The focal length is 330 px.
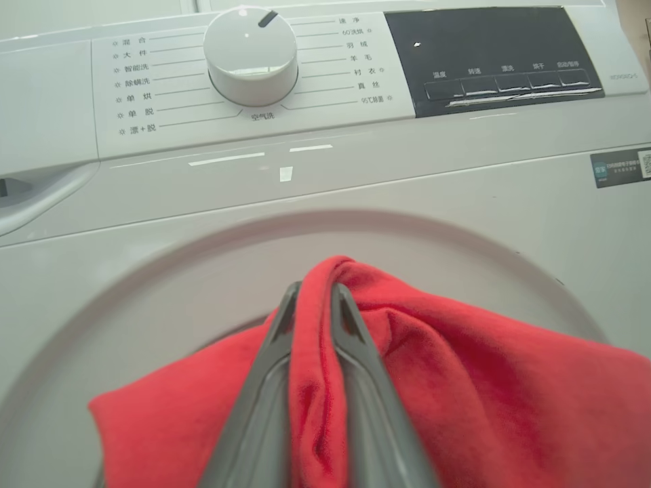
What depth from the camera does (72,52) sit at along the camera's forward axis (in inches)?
7.07

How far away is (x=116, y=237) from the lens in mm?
170

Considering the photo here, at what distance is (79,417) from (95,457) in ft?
0.07

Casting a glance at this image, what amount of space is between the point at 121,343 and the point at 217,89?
0.479 ft

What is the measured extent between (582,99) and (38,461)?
1.261ft

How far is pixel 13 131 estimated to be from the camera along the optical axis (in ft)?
0.56

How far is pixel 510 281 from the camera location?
0.20m

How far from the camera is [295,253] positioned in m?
0.18

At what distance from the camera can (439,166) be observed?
0.20m

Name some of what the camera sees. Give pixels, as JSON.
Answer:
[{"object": "red garment", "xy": [466, 380]}]

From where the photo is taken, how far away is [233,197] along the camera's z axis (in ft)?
0.59

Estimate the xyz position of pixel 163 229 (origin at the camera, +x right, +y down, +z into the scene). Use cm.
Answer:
(-8.4, -0.7, 17.3)

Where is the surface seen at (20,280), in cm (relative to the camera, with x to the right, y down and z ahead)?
(-15.2, 1.9, 16.1)

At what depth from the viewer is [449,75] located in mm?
204

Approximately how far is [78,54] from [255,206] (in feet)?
0.44
